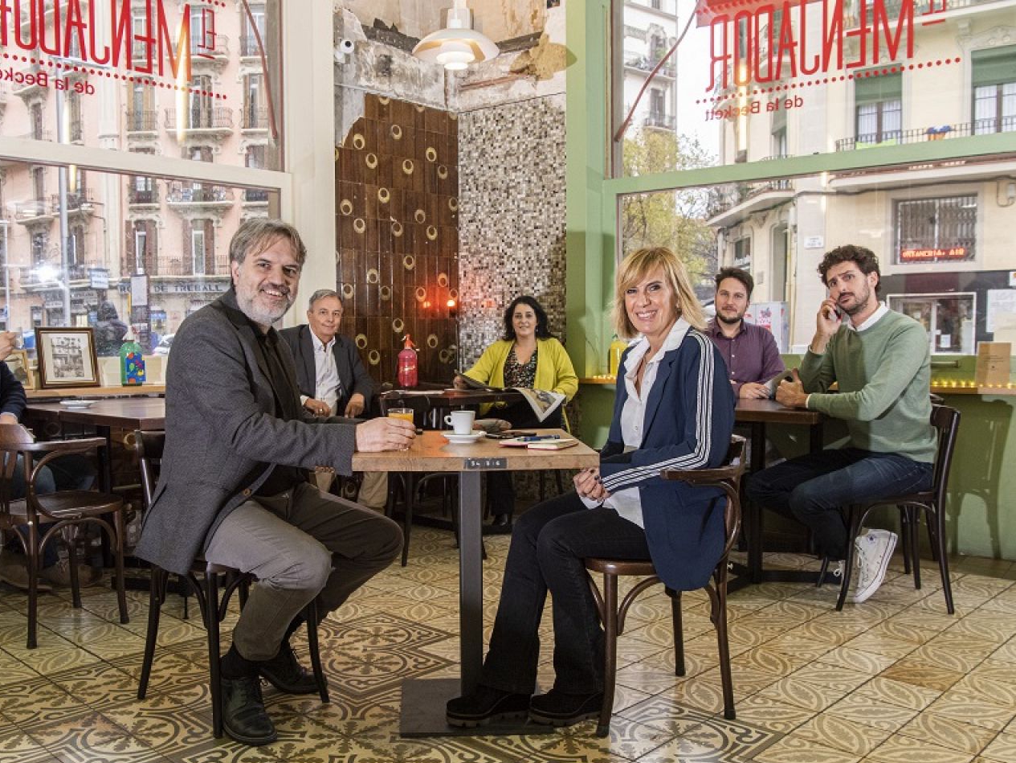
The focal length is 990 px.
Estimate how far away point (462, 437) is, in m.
2.910
